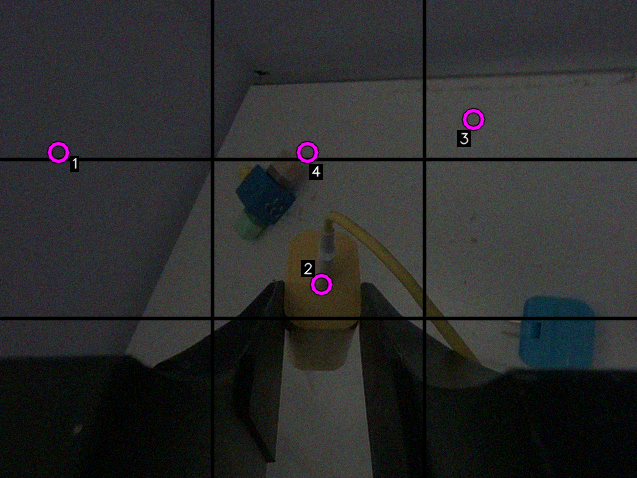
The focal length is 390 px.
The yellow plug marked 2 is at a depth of 14 cm.
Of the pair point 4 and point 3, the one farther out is point 4.
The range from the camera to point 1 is 63 cm.
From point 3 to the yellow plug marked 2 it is 42 cm.
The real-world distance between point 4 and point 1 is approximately 40 cm.
